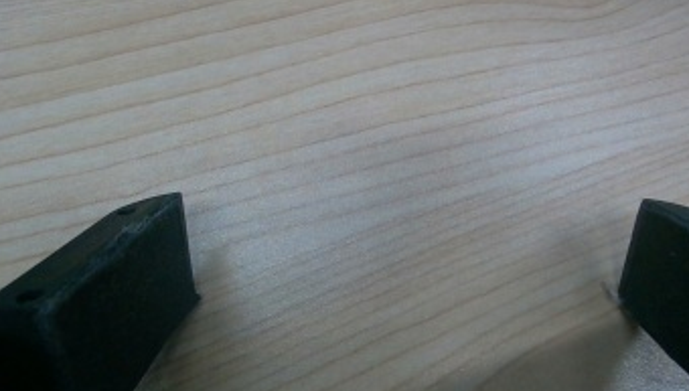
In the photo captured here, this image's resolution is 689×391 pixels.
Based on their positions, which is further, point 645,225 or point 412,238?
point 412,238

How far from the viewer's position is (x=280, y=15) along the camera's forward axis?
13.4 cm

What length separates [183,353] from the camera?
9.6cm

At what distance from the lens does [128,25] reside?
0.13 meters

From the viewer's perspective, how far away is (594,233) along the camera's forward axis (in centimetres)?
10.4

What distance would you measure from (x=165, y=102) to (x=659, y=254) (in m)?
0.12

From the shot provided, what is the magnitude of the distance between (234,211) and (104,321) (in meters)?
0.05

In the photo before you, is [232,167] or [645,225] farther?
[232,167]

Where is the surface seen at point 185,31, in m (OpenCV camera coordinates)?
(-0.047, -0.049, 0.132)

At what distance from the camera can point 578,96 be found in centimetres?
12.0

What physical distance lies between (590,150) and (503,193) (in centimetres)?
2.8

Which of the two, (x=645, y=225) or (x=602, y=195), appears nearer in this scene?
(x=645, y=225)

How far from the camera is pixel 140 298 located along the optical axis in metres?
0.07

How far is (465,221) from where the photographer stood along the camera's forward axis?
10.6cm

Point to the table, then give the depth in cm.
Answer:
[361,108], 12.0 cm

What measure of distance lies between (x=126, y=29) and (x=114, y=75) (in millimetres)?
17

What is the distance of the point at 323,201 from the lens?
0.357ft

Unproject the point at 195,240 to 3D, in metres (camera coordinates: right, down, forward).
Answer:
(-0.035, 0.011, 0.106)
